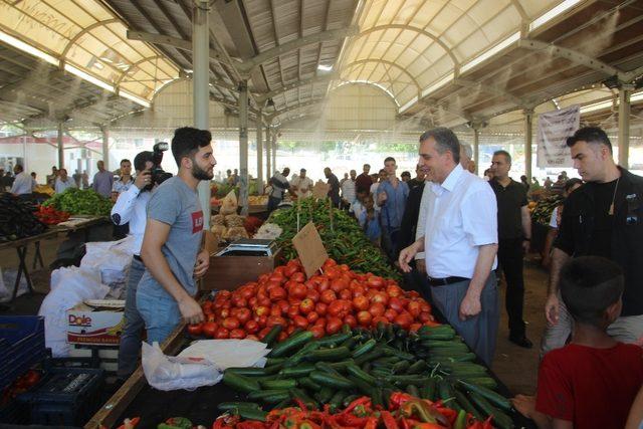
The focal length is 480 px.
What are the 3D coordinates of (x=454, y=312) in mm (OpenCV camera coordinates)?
(833, 616, 2979)

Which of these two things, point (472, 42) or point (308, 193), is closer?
point (308, 193)

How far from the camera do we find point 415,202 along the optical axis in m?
4.89

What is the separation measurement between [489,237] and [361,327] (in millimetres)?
935

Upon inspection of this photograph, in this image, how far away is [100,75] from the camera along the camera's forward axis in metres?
18.1

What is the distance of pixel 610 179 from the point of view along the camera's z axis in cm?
274

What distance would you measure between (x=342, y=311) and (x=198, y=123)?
3995mm

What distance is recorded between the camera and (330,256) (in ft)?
15.1

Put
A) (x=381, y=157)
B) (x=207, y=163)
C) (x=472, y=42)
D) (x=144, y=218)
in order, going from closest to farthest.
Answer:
(x=207, y=163), (x=144, y=218), (x=472, y=42), (x=381, y=157)

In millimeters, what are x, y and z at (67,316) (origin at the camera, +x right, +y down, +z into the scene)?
(-2059, 832, 3863)

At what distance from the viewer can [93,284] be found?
435 cm

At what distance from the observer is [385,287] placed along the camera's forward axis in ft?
11.6

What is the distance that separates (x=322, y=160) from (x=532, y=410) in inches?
1203

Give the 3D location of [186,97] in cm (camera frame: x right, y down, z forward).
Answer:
(-734, -633, 2584)

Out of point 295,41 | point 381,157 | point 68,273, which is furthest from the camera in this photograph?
point 381,157

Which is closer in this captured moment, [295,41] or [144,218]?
[144,218]

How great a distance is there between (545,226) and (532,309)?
138 inches

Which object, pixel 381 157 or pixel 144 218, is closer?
pixel 144 218

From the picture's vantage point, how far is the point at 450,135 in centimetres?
278

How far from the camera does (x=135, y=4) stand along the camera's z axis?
26.4 feet

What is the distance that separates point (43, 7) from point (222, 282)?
41.1 ft

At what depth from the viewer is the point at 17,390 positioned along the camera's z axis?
2750 mm

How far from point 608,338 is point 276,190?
11.1 m
